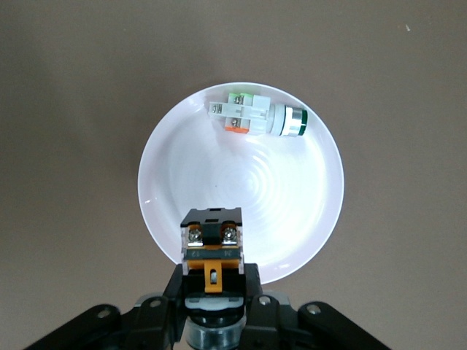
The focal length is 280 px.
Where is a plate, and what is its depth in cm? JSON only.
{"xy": [284, 180], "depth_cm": 26.7}
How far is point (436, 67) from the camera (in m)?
0.260
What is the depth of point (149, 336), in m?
0.089
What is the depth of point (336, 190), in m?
0.256
